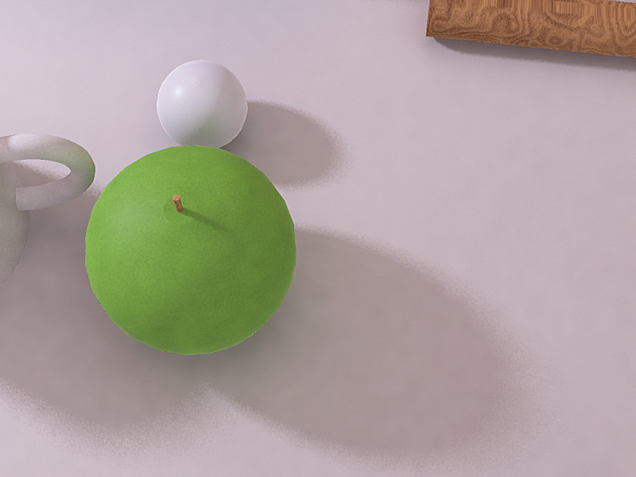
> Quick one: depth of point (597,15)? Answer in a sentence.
The distance between the lens and point (597,15) is 479 mm.
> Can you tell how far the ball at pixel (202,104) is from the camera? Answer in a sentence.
The ball at pixel (202,104) has a depth from the camera of 448 mm.
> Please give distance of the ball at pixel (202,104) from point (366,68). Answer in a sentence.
The estimated distance from point (366,68) to the ball at pixel (202,104) is 90 mm.
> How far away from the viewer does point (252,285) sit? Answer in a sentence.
Looking through the camera, point (252,285) is about 392 mm away.
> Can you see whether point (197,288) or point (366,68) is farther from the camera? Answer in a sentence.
Out of point (197,288) and point (366,68), the one further from the camera is point (366,68).
